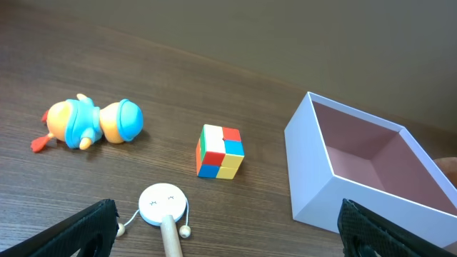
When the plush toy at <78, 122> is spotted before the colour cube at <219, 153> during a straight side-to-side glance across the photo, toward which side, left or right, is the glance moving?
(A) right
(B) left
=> A
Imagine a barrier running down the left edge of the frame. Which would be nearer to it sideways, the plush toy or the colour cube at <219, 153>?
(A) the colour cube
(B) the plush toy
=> B
